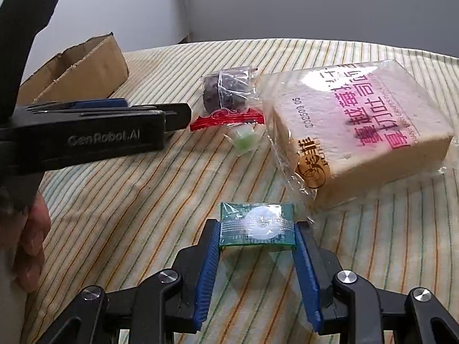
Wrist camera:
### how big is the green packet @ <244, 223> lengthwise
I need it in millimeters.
It's about 31 millimeters long.

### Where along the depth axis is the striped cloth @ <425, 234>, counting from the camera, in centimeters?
I'd estimate 11.0 centimeters.

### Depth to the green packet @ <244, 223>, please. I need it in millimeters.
I'd say 108 millimeters.

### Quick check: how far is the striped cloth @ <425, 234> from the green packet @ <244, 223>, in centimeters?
About 9.5 centimeters.

